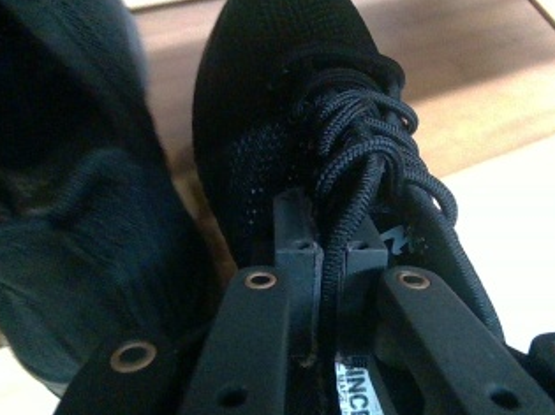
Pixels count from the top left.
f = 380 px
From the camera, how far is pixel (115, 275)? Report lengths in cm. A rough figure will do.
~10 centimeters

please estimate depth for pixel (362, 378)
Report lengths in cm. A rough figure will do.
~9 centimeters

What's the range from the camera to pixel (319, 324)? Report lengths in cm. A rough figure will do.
~8 centimeters

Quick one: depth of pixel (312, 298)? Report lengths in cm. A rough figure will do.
~8 centimeters

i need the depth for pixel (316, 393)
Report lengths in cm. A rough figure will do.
~9 centimeters

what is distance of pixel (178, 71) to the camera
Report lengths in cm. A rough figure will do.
~25 centimeters

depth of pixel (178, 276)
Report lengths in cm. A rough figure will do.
~13 centimeters

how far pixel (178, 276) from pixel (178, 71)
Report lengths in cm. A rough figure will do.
~17 centimeters

